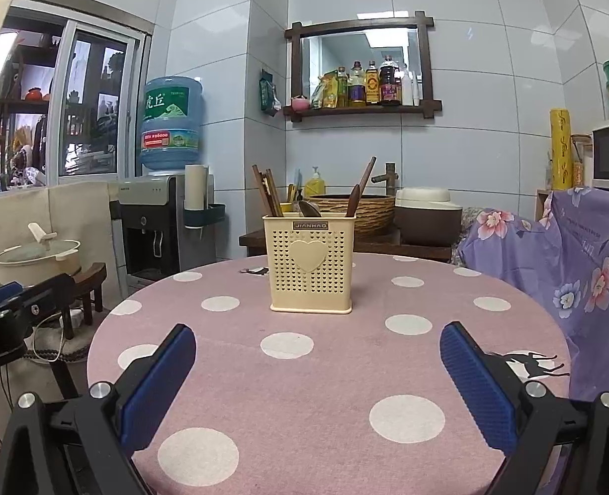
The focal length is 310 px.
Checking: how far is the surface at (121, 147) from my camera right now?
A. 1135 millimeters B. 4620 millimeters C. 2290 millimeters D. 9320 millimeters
A. 1135 millimeters
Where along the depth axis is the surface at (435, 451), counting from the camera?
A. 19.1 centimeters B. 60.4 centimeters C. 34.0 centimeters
A. 19.1 centimeters
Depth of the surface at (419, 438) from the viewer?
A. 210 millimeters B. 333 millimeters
A. 210 millimeters
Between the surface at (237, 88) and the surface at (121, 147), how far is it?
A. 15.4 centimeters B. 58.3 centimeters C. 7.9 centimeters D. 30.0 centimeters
B. 58.3 centimeters
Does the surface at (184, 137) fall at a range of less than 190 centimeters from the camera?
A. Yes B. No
A. Yes
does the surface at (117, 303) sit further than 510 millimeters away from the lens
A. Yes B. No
A. Yes
